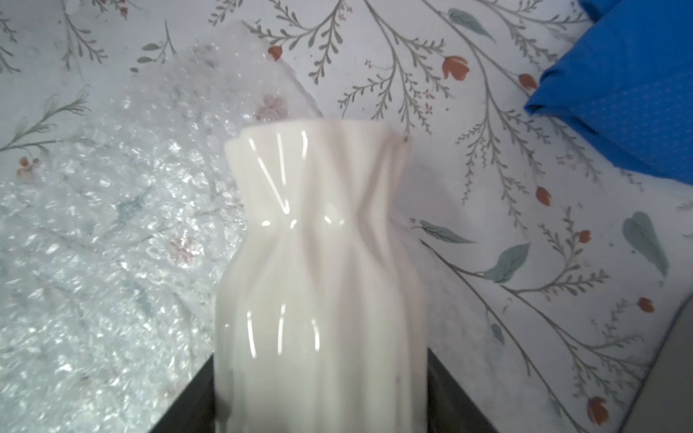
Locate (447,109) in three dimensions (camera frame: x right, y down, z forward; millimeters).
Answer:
(55, -56, 158)

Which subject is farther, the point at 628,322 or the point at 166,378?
the point at 628,322

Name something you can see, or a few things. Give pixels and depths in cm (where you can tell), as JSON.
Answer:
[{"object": "bubble wrap", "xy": [58, 272], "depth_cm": 12.2}, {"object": "vase", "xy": [319, 272]}]

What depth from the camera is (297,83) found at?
149 millimetres

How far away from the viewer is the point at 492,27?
168 millimetres

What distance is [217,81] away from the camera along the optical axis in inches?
5.65

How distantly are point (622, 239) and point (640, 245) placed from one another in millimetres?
10

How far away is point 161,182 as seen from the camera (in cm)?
13.3

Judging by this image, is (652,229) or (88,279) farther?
(652,229)

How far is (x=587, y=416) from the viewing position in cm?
14.6

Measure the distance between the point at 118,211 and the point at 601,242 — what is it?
0.248m

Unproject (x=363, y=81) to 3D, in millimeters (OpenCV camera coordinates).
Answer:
(9, -70, 154)

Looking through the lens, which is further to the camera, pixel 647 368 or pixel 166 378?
pixel 647 368

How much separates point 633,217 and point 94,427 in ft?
0.925

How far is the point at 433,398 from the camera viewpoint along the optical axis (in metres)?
0.081

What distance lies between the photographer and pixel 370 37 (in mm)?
158

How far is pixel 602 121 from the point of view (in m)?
0.150

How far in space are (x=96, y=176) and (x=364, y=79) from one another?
0.148 metres
